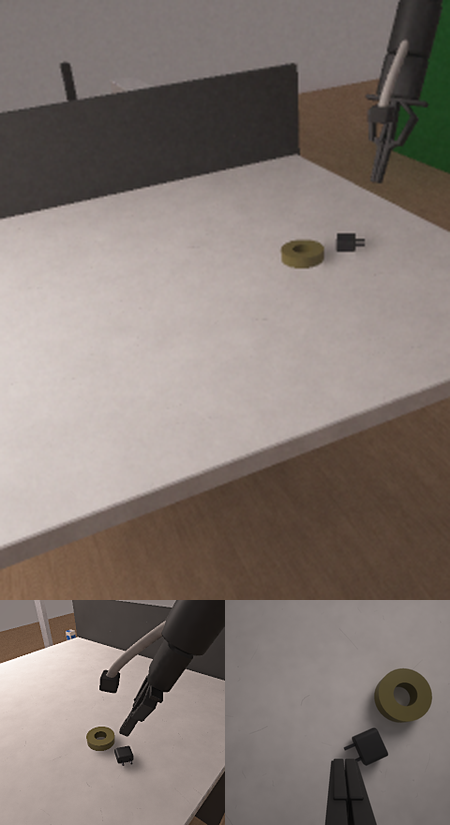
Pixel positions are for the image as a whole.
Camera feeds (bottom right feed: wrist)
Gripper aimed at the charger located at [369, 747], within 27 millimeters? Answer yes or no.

no

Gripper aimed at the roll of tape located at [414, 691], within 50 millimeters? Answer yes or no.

no

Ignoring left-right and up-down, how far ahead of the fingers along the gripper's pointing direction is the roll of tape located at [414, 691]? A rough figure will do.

Approximately 136 millimeters.

